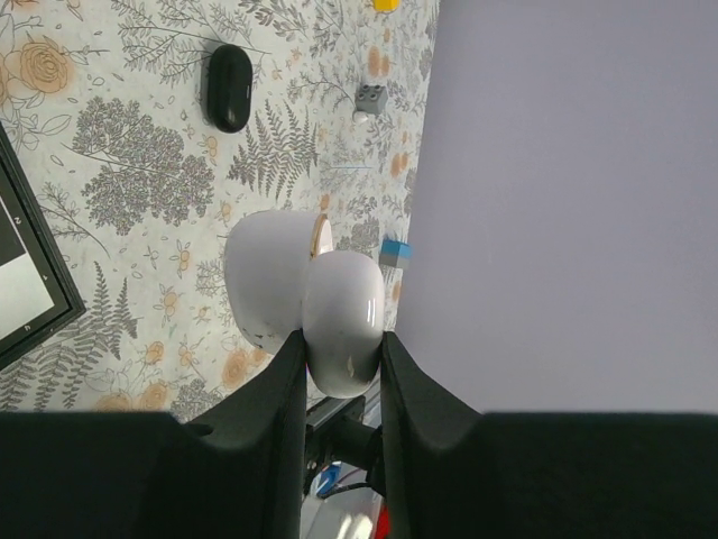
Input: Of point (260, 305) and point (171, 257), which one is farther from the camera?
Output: point (171, 257)
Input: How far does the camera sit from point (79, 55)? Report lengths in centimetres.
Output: 28.3
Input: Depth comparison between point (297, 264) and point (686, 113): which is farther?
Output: point (686, 113)
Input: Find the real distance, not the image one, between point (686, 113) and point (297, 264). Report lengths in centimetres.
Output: 84.7
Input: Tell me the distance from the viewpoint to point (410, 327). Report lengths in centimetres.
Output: 100.2
